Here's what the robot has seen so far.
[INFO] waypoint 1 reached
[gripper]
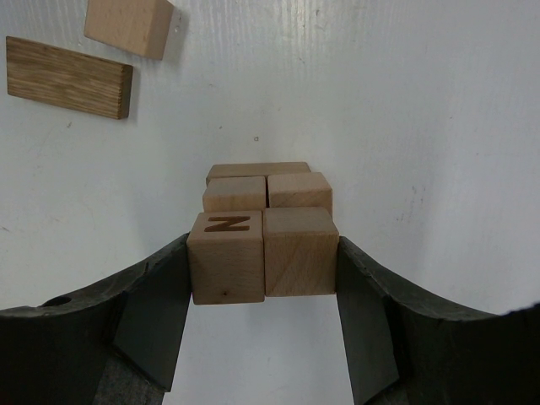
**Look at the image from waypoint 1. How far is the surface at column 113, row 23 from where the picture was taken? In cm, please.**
Around 15 centimeters.

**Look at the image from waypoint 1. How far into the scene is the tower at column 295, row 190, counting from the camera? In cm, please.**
Somewhere near 16 centimeters.

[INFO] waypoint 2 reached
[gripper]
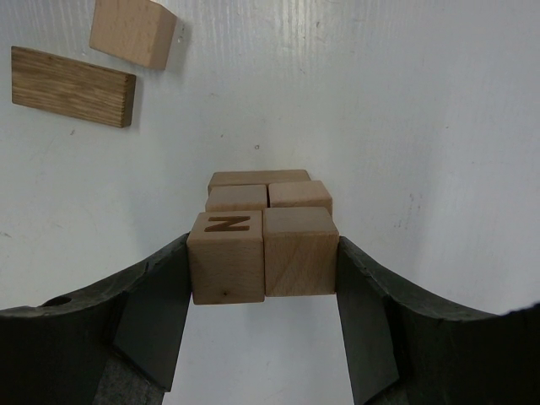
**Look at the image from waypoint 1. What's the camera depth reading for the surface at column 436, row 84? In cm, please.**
It's roughly 20 centimeters from the lens.

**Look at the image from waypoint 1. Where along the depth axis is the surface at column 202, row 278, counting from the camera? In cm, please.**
It's roughly 13 centimeters from the lens.

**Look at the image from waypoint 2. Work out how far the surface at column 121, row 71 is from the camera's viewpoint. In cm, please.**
I'd say 19 centimeters.

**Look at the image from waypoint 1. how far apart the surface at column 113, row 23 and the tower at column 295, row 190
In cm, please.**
roughly 12 centimeters

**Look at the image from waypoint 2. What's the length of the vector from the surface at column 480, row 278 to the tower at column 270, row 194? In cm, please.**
approx 19 centimeters

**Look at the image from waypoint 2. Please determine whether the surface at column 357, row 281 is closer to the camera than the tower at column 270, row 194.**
yes

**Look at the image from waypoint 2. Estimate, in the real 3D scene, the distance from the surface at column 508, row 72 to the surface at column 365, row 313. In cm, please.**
I get 19 centimeters.

